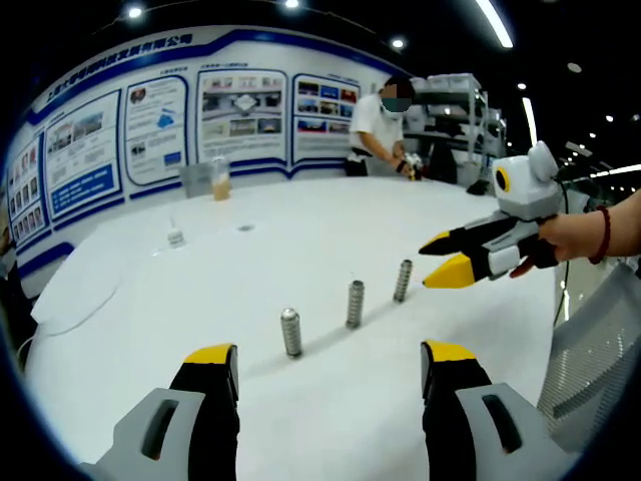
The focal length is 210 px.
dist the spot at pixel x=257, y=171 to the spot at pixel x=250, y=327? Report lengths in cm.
~214 centimetres

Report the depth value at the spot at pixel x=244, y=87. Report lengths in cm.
I'd say 157 centimetres.

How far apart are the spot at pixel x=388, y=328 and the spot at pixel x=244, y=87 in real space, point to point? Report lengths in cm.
Just about 232 centimetres.

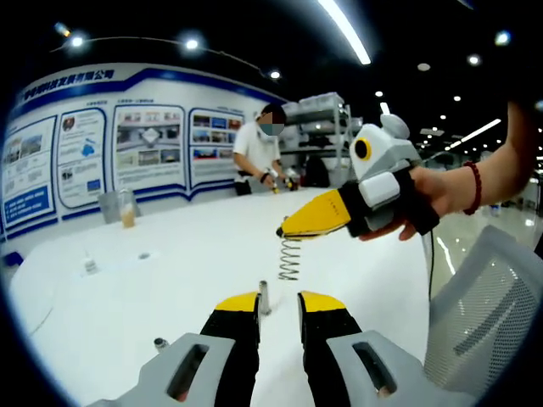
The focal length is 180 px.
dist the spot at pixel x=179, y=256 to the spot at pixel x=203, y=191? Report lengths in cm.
~209 centimetres

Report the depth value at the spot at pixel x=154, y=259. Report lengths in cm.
I'd say 37 centimetres.

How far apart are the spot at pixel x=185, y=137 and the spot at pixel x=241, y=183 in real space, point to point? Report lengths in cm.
Just about 114 centimetres.

